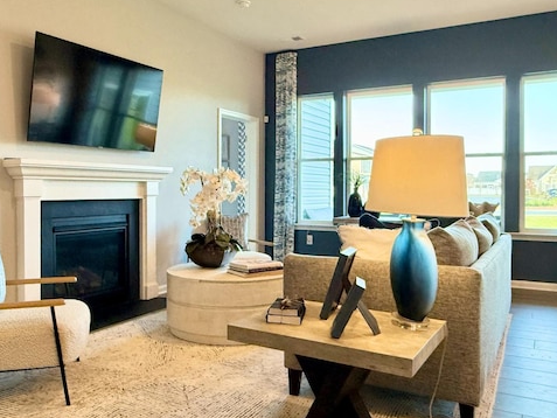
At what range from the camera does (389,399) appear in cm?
242

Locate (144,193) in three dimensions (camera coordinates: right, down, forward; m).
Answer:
(-1.31, -0.15, 4.62)

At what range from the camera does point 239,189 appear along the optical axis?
376cm

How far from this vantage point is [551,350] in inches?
128

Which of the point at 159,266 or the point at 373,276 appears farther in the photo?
the point at 159,266

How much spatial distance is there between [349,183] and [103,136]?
11.1 ft

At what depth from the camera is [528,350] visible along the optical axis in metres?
3.27

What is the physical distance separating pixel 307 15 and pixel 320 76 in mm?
1267

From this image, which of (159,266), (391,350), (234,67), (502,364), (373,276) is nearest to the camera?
(391,350)

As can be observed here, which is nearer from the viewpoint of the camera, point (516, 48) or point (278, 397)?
point (278, 397)

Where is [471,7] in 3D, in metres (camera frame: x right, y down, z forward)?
(2.00, -2.10, 5.13)

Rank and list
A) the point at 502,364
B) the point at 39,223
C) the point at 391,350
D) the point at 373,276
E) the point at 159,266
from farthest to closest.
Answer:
the point at 159,266 > the point at 39,223 > the point at 502,364 > the point at 373,276 > the point at 391,350

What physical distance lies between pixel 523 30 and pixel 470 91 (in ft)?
2.64

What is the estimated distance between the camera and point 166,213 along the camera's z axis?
500 cm

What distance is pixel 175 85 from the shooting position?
5.08m

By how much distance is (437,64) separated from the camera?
5.83 metres

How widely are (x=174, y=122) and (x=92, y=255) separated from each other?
66.7 inches

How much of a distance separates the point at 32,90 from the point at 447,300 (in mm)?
3218

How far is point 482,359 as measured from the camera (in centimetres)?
212

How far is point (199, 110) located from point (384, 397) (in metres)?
3.94

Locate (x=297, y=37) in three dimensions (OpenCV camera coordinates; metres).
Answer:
(0.23, -2.15, 6.09)

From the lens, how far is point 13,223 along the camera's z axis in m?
3.48

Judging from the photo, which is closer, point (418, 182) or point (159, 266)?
point (418, 182)
